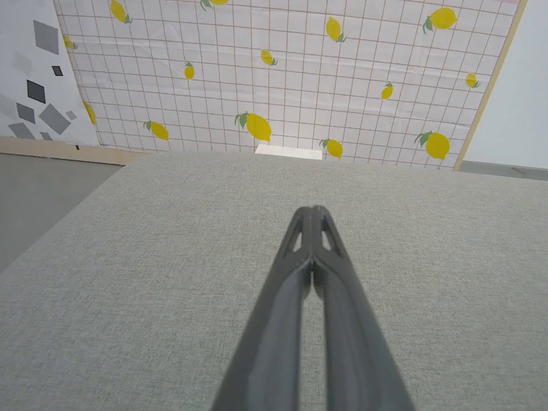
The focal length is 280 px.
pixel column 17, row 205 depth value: 96.5 cm
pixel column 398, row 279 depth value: 23.5 cm
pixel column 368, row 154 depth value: 92.8 cm
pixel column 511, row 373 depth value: 17.3 cm
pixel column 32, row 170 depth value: 110.1 cm
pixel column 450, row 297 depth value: 22.0 cm
